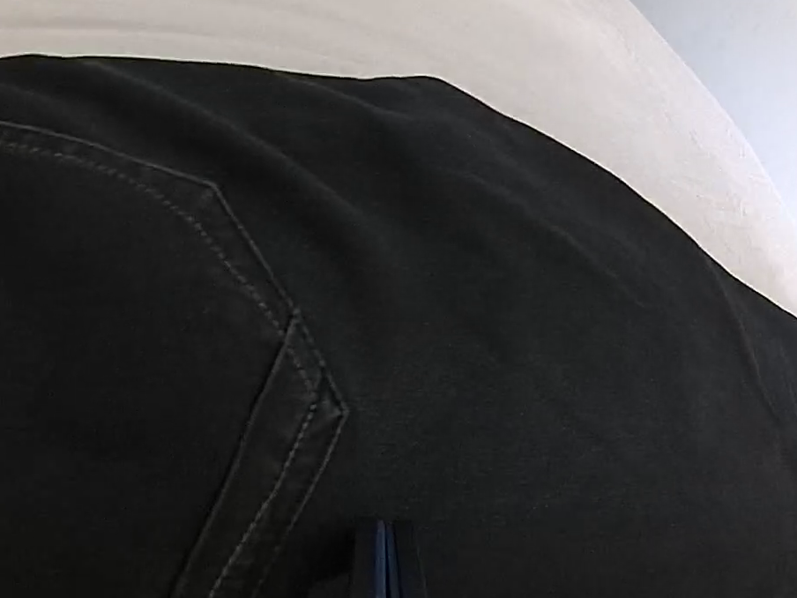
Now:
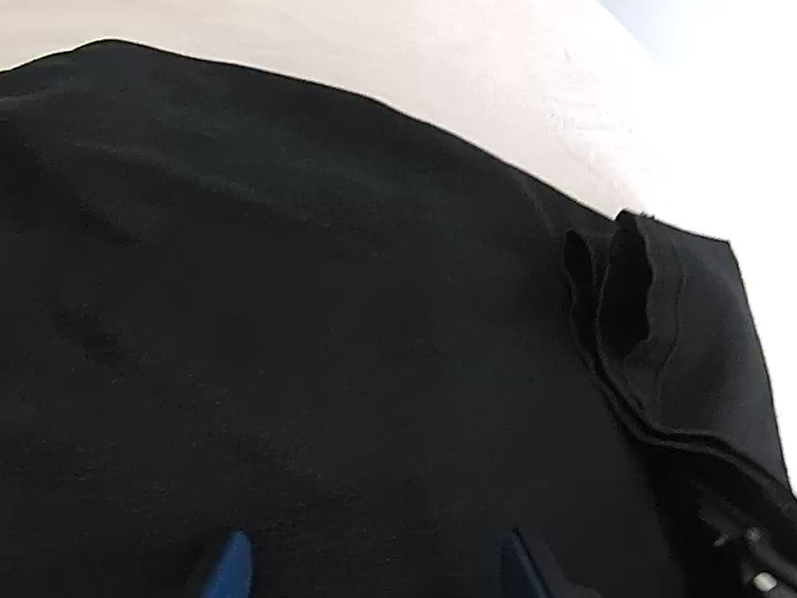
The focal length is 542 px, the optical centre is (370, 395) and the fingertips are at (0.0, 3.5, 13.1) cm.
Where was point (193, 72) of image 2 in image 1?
[504, 126]
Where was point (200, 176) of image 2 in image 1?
[546, 227]
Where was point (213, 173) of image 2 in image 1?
[553, 226]
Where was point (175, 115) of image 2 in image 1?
[510, 163]
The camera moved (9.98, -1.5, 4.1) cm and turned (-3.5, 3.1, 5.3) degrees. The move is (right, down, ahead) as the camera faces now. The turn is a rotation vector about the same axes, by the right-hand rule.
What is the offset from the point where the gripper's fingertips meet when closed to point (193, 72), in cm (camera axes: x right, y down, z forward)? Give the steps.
In image 1: (504, 126)
Lens distortion: too large to triangulate
Estimated depth ≈ 16.2 cm
Right of the camera ≈ -6.3 cm
Down from the camera ≈ -11.6 cm
From the fingertips = (right, down, depth) - fingertips = (-6.3, -11.6, 16.2) - (0.0, 3.5, 13.1) = (-6.3, -15.1, 3.1) cm
Between the fingers? no
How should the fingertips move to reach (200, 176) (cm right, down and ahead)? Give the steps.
In image 1: (546, 227)
Lens distortion: too large to triangulate
Estimated depth ≈ 14.3 cm
Right of the camera ≈ -4.9 cm
Down from the camera ≈ -6.4 cm
From the fingertips = (right, down, depth) - fingertips = (-4.9, -6.4, 14.3) - (0.0, 3.5, 13.1) = (-4.9, -9.9, 1.2) cm
Between the fingers? no
